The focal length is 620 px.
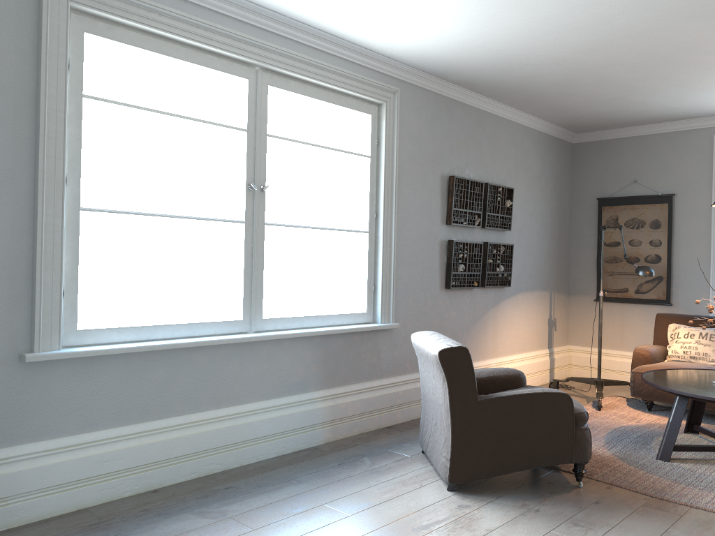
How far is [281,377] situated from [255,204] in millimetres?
1111

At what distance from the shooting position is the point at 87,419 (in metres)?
3.05

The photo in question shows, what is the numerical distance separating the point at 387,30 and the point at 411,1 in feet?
1.54

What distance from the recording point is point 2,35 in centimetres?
275

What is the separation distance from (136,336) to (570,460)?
2437mm

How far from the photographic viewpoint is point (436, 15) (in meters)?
3.75

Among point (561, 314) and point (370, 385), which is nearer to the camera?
point (370, 385)

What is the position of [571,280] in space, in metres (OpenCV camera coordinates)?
(2.43, 0.18, 7.03)

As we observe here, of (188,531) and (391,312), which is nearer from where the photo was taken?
(188,531)

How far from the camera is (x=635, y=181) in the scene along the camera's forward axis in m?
6.55

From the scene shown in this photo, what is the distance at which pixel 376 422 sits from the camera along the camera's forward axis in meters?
4.57

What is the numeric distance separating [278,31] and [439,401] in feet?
8.06

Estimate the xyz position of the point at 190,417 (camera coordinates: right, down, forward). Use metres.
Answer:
(-0.93, 0.86, 3.46)

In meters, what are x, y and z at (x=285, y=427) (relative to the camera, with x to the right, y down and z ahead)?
(-0.45, 1.04, 3.93)

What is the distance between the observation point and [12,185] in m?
2.79

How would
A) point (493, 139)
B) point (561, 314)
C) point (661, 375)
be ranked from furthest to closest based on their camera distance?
point (561, 314)
point (493, 139)
point (661, 375)

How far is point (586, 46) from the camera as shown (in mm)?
4214

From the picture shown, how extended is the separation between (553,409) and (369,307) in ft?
5.41

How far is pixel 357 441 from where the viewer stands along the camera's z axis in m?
4.25

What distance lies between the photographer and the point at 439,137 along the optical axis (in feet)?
16.9

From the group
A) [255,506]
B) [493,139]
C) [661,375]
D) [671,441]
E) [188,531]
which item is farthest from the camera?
[493,139]

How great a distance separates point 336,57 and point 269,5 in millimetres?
705

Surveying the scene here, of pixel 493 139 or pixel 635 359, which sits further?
pixel 493 139
